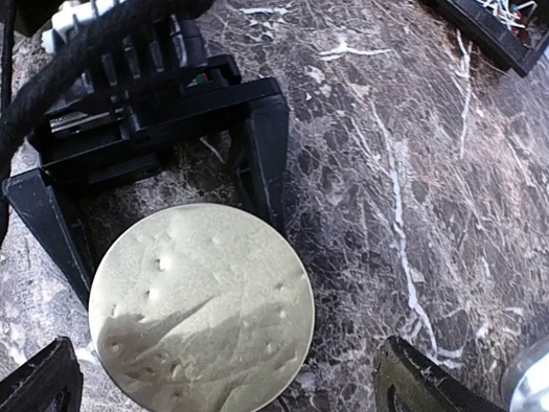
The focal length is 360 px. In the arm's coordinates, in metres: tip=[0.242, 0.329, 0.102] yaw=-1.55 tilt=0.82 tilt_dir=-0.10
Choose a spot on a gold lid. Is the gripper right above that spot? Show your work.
Gold lid: at (202, 311)
Going straight down, the gripper lands at: (219, 354)
Offset right in the picture ≈ -0.007 m
Offset up in the picture ≈ 0.015 m
Picture right, in the arm's axes = (cos(yaw), sin(yaw)) = (cos(-1.55), sin(-1.55)) = (0.021, -1.000)
Picture up, in the arm's axes = (-sin(yaw), cos(yaw)) = (1.000, 0.021)
Move = offset right * picture right + offset up * picture up = -0.007 * (0.021, -1.000) + 0.015 * (1.000, 0.021) = (0.015, 0.007) m
New position = tip + move = (0.242, 0.329) + (0.015, 0.007) = (0.257, 0.336) m
Length of the move = sqrt(0.015^2 + 0.007^2) = 0.017 m
Lined up (within 0.02 m)? 0.017 < 0.02, so yes
